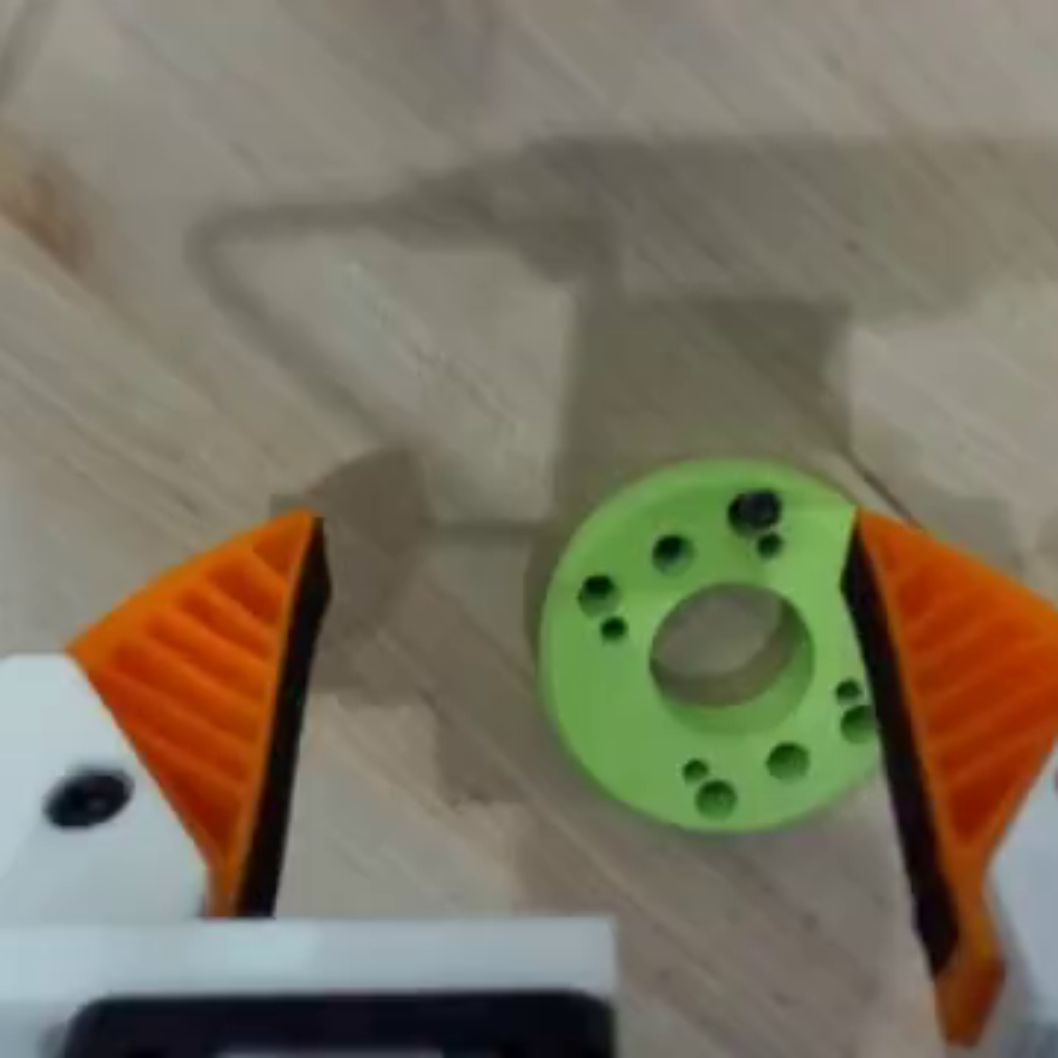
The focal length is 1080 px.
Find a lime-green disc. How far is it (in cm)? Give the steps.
Position in the image: (724, 524)
Edges: (684, 466), (721, 829)
Size in the image = √((721 − 684)² + (829 − 466)²) = 365 px
True size ≈ 8.7 cm
Distance from the camera = focal length × true size ÷ size in the image = 1080 × 8.7 ÷ 365 = 25.7 cm
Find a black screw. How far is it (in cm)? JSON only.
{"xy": [92, 794], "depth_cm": 13.6}
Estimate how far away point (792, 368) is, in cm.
25.1
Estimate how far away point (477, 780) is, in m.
0.274
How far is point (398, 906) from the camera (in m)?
0.282
